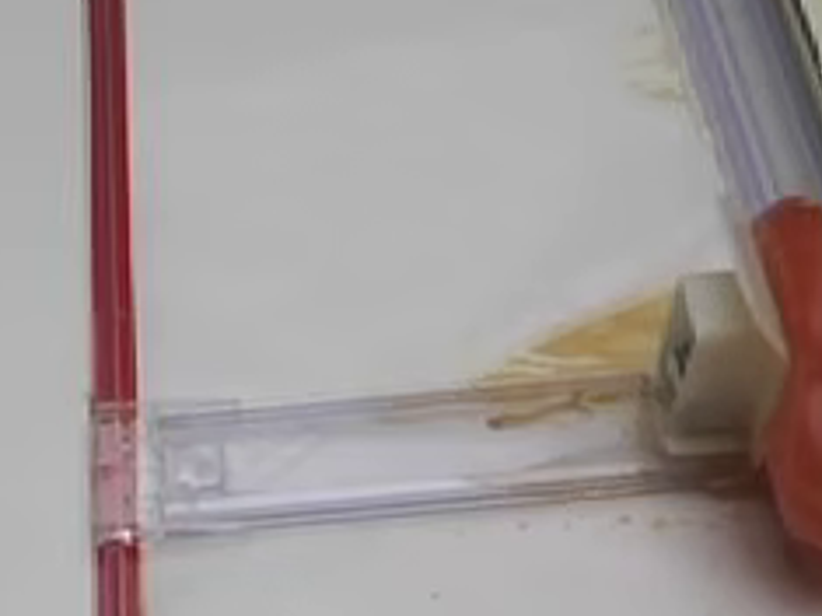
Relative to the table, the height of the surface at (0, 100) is 0 millimetres.
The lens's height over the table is 328 millimetres.
